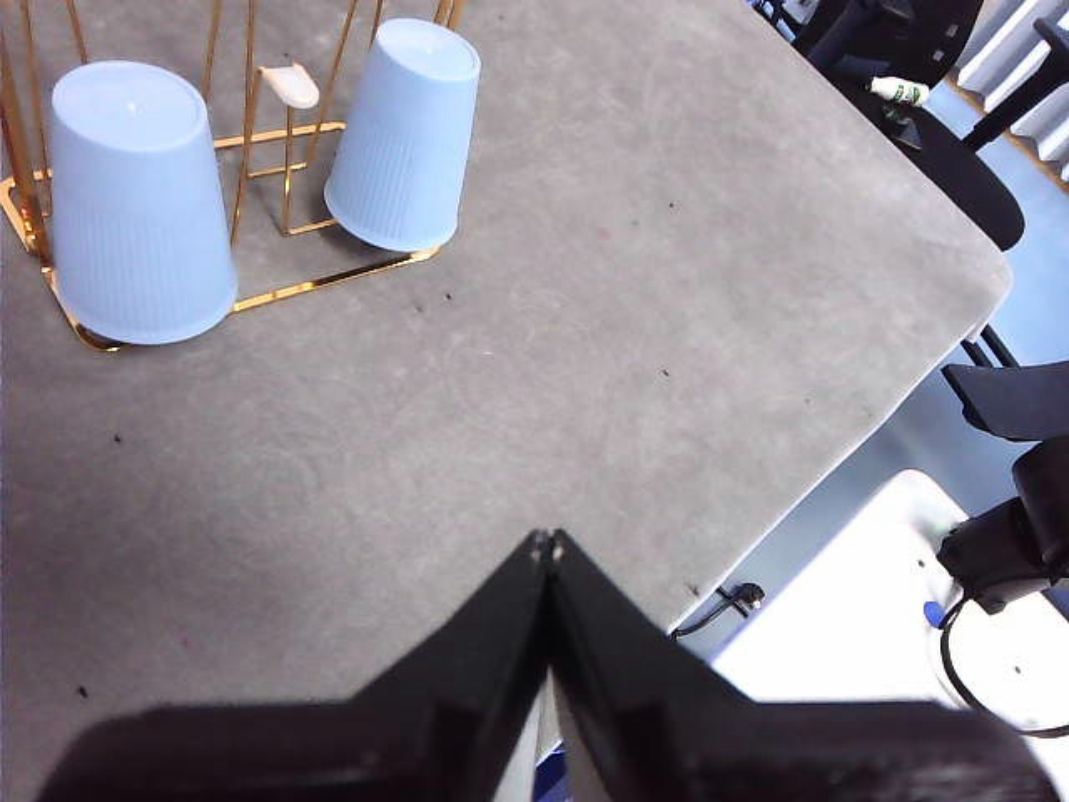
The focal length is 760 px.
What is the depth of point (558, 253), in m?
0.573
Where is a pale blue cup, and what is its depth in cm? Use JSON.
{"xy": [146, 276], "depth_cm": 34.0}
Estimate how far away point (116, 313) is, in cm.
35.4
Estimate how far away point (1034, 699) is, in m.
0.509
